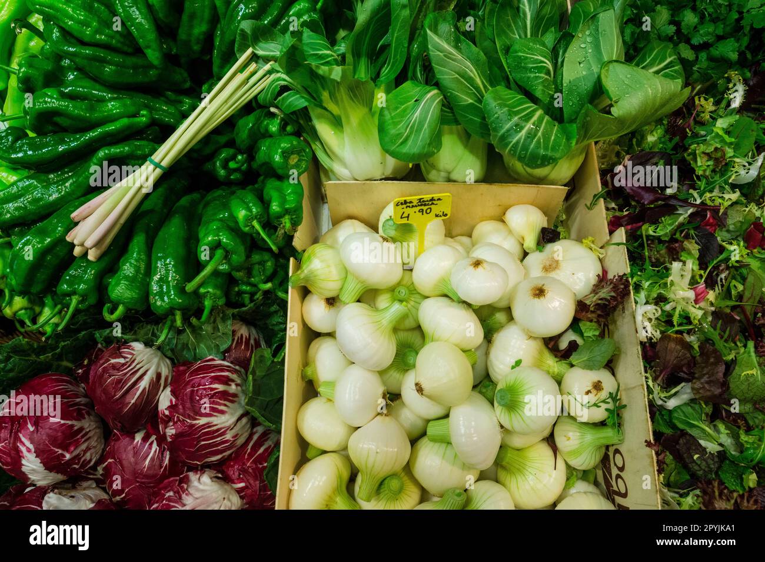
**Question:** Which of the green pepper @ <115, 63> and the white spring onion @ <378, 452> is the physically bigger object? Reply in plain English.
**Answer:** The green pepper is bigger in reality.

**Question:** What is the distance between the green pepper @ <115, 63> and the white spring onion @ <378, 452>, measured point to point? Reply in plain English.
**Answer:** ~51.8 cm

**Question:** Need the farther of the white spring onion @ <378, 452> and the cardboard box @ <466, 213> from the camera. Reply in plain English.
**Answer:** The cardboard box lies farther out.

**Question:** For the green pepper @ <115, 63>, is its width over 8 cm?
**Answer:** No

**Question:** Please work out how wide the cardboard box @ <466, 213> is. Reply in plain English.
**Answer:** Approximately 40.5 cm.

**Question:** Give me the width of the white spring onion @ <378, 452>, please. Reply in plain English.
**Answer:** Approximately 5.6 cm.

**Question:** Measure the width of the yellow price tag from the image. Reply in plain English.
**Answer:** 6.3 cm or so.

